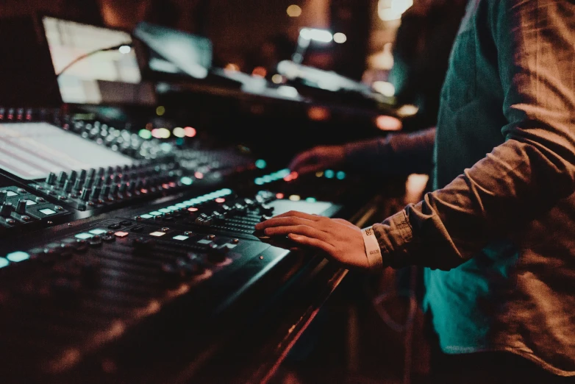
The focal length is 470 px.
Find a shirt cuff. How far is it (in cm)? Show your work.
Location: (394, 240)
Edges: (395, 214), (395, 267)
Span in the image = 267 − 214 = 53 px
True span ≈ 8.7 cm
Distance from the camera = focal length × true span / span in the image = 470 × 8.7 / 53 = 77.2 cm
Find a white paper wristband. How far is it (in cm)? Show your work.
Location: (372, 249)
Edges: (367, 227), (377, 269)
Span in the image = √((377 − 367)² + (269 − 227)²) = 43 px
True span ≈ 7.1 cm
Distance from the camera = focal length × true span / span in the image = 470 × 7.1 / 43 = 77.6 cm
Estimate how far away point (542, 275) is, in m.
0.842
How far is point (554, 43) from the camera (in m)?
0.716
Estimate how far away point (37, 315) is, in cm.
53.0
